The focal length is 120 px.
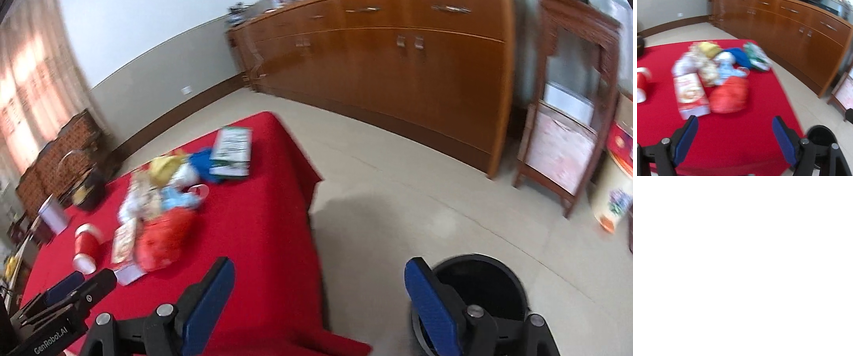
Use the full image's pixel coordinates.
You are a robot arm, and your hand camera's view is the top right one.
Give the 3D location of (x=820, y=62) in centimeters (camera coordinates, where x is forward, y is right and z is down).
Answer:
(87.7, 68.4, -21.9)

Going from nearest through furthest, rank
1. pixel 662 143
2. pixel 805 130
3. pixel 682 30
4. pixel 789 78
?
pixel 662 143
pixel 805 130
pixel 789 78
pixel 682 30

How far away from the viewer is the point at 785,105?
27.9 centimetres

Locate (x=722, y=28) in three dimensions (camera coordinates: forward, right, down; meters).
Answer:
(1.968, -0.403, -1.117)

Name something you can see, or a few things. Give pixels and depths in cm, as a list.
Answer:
- black bin (820, 137): 51.7 cm

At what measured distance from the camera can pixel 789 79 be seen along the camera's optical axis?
44.86 inches

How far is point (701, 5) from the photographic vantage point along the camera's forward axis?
2076mm

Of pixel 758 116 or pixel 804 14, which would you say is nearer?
pixel 758 116

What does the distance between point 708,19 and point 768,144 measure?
9.862ft

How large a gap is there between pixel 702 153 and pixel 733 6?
6.106 feet

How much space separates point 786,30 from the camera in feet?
3.369

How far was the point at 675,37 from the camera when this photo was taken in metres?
1.665

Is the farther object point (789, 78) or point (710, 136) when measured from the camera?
point (789, 78)

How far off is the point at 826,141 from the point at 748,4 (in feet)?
5.295

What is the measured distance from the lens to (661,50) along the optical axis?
0.423 m

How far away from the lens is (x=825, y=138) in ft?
1.624

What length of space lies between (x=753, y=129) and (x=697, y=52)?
0.248m

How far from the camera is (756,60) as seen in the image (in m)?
0.337
